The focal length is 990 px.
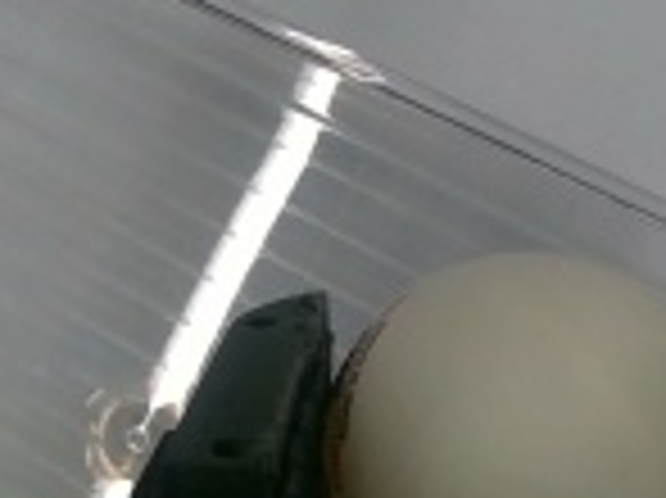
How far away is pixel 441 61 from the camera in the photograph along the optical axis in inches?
7.91

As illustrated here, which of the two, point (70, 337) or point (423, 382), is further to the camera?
point (70, 337)

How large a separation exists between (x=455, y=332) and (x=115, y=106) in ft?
0.479

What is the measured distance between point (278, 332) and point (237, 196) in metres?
0.115

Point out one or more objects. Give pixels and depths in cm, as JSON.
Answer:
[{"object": "white ball", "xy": [527, 454], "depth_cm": 8.1}]

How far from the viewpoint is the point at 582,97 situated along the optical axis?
0.193 m

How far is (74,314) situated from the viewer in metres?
0.218

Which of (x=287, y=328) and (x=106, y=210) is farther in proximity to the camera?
(x=106, y=210)

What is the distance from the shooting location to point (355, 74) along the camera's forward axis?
206mm

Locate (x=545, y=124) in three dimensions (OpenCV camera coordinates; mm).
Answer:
(43, -25, 194)

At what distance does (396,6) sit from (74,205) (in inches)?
3.18

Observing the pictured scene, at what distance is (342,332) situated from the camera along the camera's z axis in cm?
20.2

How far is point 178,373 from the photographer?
21.1 cm

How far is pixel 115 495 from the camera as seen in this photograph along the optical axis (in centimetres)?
21.3

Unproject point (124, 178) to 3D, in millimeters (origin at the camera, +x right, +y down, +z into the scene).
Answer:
(-43, -15, 217)

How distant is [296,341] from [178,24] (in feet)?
0.449

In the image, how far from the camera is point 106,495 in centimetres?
21.4
